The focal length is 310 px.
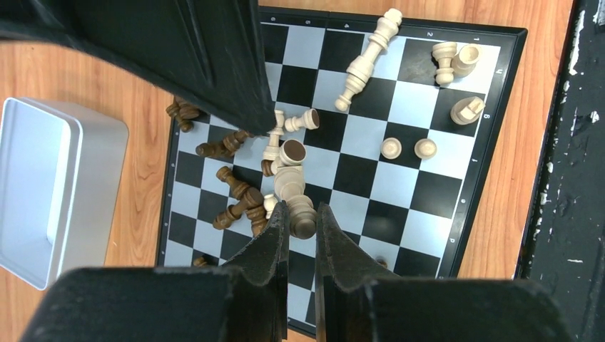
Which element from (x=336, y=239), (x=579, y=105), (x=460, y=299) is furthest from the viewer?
(x=579, y=105)

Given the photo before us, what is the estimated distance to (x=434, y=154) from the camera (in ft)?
0.713

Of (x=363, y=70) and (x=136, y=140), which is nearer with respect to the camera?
(x=363, y=70)

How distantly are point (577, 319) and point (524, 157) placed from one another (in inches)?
5.00

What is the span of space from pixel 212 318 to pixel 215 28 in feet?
0.360

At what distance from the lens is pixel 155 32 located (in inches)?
4.08

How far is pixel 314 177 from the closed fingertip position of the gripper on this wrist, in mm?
115

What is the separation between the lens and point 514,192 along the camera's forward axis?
0.233 metres

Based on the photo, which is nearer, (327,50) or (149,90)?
(327,50)

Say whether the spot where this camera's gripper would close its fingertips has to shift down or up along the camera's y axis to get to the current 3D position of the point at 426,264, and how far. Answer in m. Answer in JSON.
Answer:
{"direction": "down", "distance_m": 0.054}

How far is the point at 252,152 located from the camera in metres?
0.280

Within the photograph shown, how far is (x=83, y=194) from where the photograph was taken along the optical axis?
0.316 metres

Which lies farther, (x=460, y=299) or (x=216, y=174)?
(x=216, y=174)

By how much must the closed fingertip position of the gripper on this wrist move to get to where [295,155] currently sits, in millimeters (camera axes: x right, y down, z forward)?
(-5, -27, 20)

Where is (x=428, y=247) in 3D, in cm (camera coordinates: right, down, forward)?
(9.4, 5.8, 24.0)

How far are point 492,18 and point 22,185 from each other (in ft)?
1.641

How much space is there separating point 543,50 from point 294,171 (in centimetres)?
20.3

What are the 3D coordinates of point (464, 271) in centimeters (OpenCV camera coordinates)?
(12.7, 8.0, 24.9)

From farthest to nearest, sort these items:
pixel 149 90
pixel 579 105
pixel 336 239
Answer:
pixel 149 90
pixel 579 105
pixel 336 239

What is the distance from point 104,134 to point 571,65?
1.348ft

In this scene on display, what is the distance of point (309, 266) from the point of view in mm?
93

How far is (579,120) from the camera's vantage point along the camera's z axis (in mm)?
217

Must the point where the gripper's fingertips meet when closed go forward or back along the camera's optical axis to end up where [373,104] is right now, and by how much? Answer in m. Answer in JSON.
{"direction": "forward", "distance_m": 0.093}

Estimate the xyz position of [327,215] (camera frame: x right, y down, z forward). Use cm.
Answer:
(0.8, 1.7, 12.4)

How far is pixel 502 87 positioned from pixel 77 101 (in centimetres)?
43.8

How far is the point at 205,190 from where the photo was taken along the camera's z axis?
0.983 feet

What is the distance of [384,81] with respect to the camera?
9.40 inches
